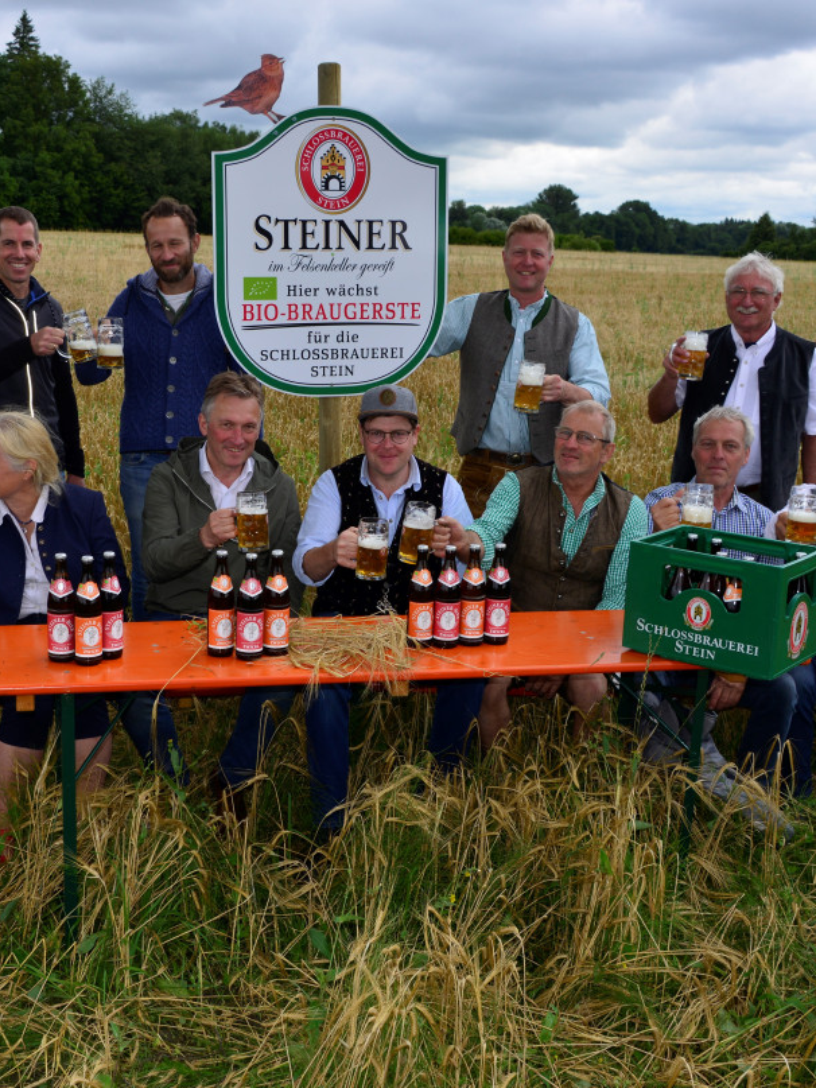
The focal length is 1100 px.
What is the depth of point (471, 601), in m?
4.062
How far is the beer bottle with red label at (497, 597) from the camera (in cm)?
410.2
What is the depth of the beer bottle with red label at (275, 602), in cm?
389.8
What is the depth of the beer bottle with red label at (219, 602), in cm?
391.6
